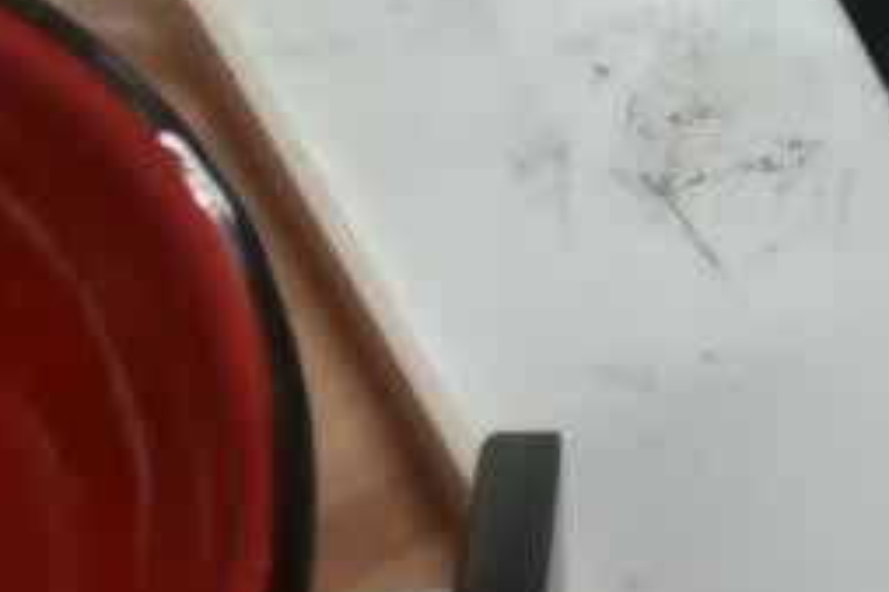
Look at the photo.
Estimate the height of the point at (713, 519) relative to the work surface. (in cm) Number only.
0.0
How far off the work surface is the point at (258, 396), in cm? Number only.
6.8
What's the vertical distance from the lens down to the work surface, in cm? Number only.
31.8
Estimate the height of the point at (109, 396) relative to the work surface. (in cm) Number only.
2.7
